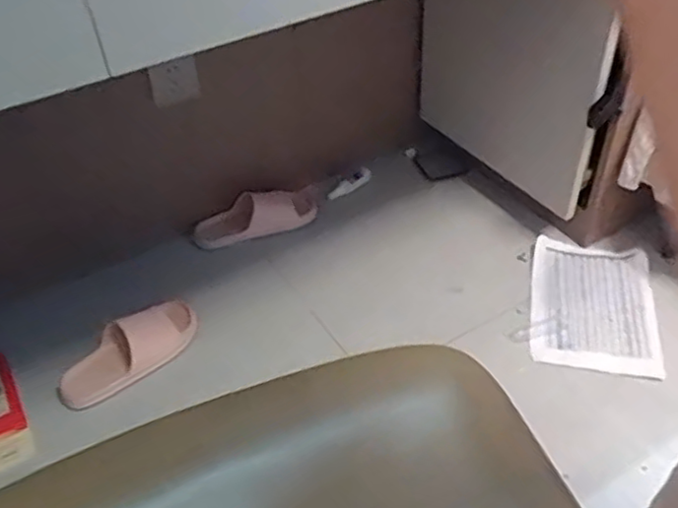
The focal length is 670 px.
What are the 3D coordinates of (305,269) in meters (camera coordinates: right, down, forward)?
(-0.065, 0.030, 1.311)

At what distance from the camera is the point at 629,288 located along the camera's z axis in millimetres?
1216

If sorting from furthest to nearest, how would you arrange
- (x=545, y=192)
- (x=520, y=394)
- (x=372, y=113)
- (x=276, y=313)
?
(x=545, y=192), (x=372, y=113), (x=276, y=313), (x=520, y=394)

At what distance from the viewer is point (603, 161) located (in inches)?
46.31

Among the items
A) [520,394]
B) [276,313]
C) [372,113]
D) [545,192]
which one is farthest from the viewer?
[545,192]

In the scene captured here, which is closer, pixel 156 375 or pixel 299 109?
pixel 156 375

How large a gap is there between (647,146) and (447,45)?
1.586 ft

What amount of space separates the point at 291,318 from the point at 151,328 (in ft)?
0.80

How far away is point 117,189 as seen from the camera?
1.15m

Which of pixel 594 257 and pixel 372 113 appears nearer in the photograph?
pixel 594 257

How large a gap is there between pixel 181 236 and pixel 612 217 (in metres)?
0.89

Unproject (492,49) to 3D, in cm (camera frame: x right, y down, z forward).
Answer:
(33.9, -45.3, 147.7)

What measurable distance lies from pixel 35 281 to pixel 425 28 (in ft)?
2.94

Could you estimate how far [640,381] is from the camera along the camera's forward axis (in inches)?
41.69

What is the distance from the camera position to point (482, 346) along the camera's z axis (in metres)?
1.15

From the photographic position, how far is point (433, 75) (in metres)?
1.45

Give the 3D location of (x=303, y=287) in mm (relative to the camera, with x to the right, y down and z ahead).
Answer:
(-68, 64, 1264)

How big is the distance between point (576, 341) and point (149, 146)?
79.3 centimetres

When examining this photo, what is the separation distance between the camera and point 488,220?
1.38 m

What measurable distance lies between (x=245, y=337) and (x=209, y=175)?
1.080ft

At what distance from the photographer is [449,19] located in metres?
1.37

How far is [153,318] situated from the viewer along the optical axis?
3.793ft

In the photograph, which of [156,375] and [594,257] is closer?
[156,375]
